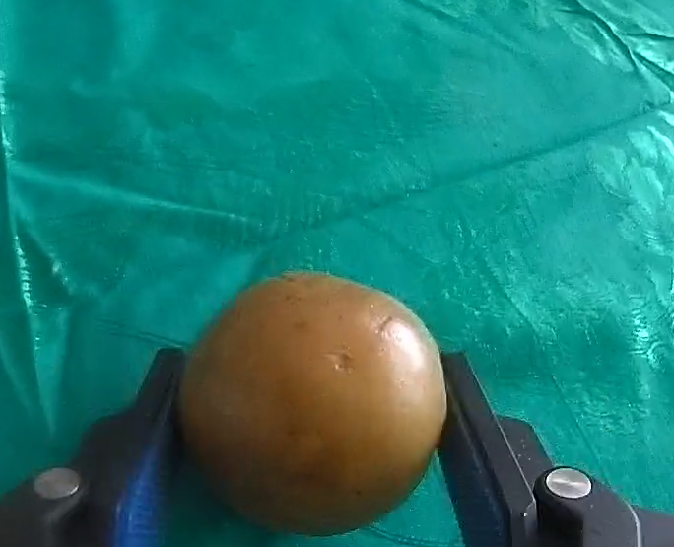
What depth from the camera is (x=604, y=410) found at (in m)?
0.140

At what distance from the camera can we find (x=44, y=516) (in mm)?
68

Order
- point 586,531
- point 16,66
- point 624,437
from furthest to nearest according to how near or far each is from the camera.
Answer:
point 16,66 > point 624,437 > point 586,531

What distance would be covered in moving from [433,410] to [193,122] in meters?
0.111

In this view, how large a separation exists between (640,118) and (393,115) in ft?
0.331

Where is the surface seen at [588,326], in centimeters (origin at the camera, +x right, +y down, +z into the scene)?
(6.7, 1.5, 15.3)

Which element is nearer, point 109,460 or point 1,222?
point 109,460

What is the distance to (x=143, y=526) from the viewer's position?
0.080 metres

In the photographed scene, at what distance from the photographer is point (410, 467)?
0.310ft

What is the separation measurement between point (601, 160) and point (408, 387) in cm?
13.3

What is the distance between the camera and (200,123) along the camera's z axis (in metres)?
0.167

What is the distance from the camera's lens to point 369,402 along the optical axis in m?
0.089

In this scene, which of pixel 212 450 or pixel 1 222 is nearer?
pixel 212 450

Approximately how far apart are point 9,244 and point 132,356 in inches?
1.77

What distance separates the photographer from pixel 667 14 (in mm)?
256

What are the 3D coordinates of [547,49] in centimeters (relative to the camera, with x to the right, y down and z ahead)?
(8.3, -8.5, 21.5)

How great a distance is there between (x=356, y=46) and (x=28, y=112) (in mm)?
110

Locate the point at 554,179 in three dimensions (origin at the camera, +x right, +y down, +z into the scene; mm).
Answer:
(67, -28, 178)

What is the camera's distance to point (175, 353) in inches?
4.46

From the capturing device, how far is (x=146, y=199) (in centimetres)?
15.1

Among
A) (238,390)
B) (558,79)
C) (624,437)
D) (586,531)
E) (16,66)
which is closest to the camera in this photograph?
(586,531)

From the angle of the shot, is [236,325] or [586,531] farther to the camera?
[236,325]

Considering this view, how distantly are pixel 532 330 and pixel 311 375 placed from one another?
0.265 ft
